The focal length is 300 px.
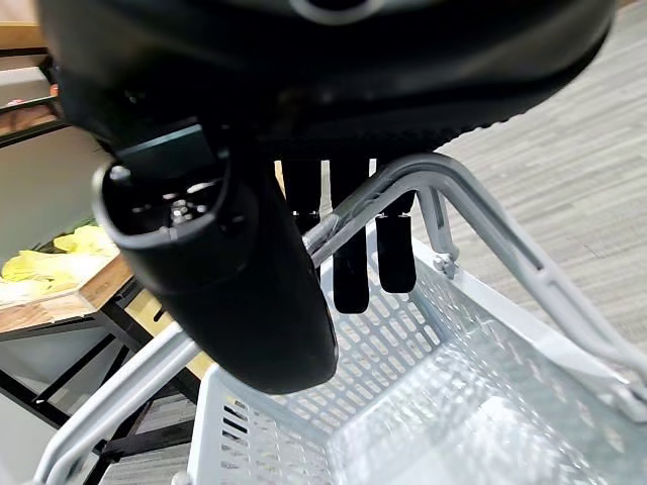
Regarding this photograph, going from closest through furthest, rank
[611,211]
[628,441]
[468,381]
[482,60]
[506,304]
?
1. [482,60]
2. [628,441]
3. [506,304]
4. [468,381]
5. [611,211]

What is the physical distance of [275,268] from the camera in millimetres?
62

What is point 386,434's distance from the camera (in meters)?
0.355

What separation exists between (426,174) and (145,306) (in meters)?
0.882

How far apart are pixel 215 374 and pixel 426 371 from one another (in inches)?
9.67

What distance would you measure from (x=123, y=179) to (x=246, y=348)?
0.138ft

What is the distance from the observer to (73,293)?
67.5cm

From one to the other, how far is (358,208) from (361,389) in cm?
34.3

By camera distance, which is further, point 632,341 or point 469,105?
point 632,341

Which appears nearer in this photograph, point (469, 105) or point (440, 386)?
point (469, 105)

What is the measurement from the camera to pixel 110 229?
2.07 inches

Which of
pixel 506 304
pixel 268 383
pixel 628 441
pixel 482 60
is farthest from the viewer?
pixel 506 304

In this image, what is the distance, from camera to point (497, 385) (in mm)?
325

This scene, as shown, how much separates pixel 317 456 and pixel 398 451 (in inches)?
3.72

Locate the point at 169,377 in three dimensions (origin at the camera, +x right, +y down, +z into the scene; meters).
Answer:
(-0.058, 0.048, 0.116)

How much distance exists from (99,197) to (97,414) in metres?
0.105

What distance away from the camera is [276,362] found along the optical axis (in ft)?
0.244

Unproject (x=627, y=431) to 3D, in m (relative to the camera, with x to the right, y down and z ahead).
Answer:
(0.150, 0.089, 0.146)

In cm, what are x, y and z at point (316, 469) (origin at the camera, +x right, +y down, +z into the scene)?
(-0.6, 24.5, 34.1)

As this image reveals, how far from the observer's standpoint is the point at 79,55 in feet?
0.156

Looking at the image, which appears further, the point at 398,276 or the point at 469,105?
the point at 398,276

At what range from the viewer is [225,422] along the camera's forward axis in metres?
0.294

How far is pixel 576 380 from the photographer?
0.151 m
